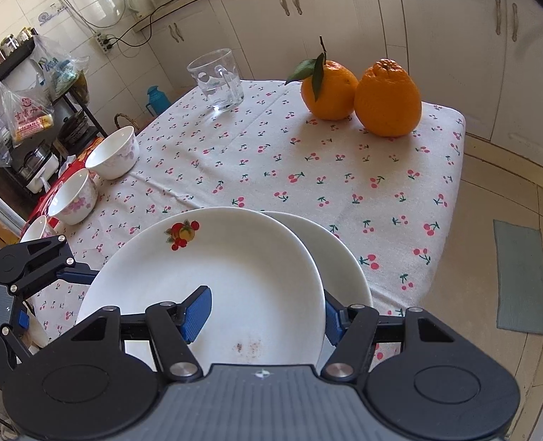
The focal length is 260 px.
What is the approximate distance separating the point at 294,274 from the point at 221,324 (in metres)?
0.057

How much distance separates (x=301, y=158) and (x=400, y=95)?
137mm

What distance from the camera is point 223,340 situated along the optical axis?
0.143m

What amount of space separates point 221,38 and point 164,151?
3.840ft

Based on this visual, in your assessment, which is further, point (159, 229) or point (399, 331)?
point (159, 229)

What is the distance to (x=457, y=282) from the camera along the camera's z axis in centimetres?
64.1

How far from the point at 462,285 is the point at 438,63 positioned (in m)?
0.771

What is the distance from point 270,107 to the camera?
1.294ft

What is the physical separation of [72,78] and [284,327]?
1.452 meters

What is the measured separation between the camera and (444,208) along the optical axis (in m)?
0.215

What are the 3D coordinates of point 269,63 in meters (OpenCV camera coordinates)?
(-0.003, -0.804, 1.184)

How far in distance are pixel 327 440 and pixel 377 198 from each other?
23.5 centimetres

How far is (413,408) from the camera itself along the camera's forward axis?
0.126ft

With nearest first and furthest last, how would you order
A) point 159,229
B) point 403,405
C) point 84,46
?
point 403,405
point 159,229
point 84,46

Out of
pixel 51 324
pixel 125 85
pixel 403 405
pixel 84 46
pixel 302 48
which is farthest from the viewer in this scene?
pixel 125 85

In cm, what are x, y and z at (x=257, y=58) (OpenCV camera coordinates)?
(-6.7, -85.0, 119.6)

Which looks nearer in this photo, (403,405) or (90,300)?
(403,405)

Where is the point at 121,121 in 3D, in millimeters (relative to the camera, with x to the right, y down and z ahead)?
(-1036, -710, 1544)

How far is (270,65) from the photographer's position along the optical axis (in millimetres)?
1194

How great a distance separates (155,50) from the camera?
4.966 ft

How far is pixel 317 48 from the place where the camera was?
968 millimetres

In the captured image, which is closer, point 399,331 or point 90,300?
point 399,331

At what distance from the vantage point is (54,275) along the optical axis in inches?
6.55
